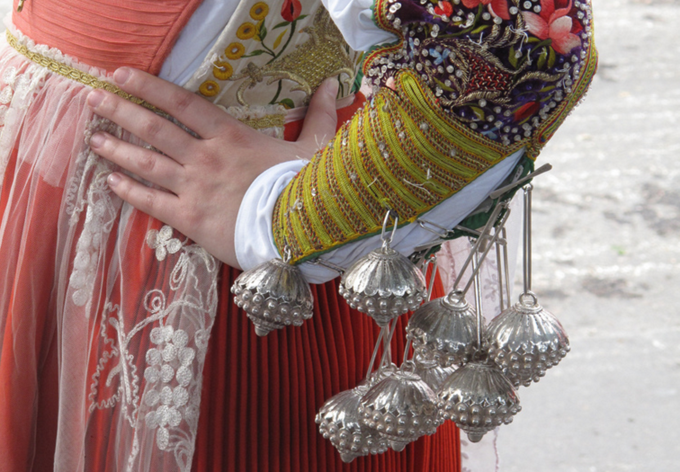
Distance of the metal rod at (528, 238) relative to point (161, 15)?
A. 166 mm B. 339 mm
B. 339 mm
Estimate the camera's range to the metal rod at (528, 238).
A. 2824 mm B. 530 mm C. 926 mm D. 1617 mm
C. 926 mm
How far are the silver bell pendant at (525, 328) and point (470, 381) from each other?
A. 92 mm B. 57 mm
B. 57 mm
What depth would a depth sensor at the camera report for point (161, 15)?
A. 978 mm B. 468 mm C. 2044 mm
A. 978 mm
For this image, determine the depth of point (136, 401).
A. 426 mm B. 278 mm C. 1001 mm D. 653 mm
C. 1001 mm
Q: distance between point (136, 401) and point (386, 193)?
A. 75 mm B. 144 mm C. 39 mm D. 275 mm
D. 275 mm
